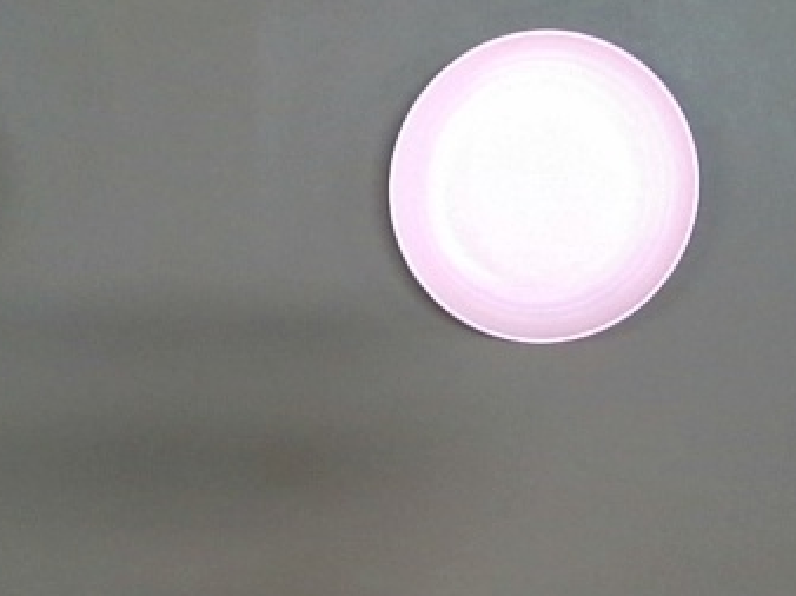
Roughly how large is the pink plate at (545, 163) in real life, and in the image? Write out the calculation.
True size ≈ 19.8 cm
Opposite edges: (544, 31), (544, 342)
Size in pixels = 342 − 31 = 311 px
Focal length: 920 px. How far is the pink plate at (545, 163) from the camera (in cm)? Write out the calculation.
Distance from the camera = focal length × true size ÷ size in pixels = 920 × 19.8 ÷ 311 = 58.6 cm
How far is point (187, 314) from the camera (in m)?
0.624
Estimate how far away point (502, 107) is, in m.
0.589
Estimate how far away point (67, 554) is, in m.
0.659
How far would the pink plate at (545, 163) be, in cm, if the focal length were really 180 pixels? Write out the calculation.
Distance from the camera = focal length × true size ÷ size in pixels = 180 × 19.8 ÷ 311 = 11.5 cm
